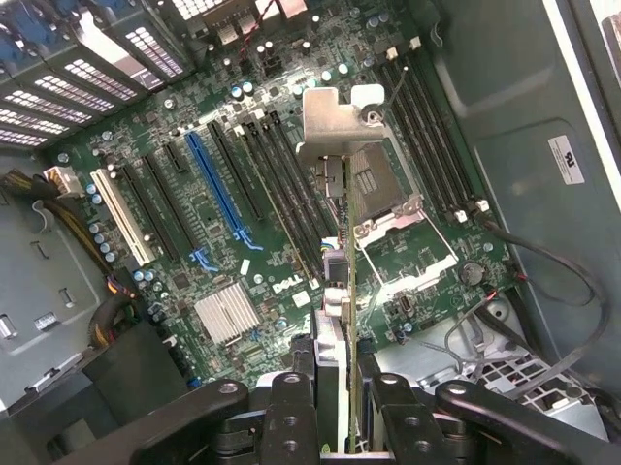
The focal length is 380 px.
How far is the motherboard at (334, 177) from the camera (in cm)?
32.5
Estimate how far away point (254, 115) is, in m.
0.308
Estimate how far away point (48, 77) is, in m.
0.224
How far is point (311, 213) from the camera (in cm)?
32.8
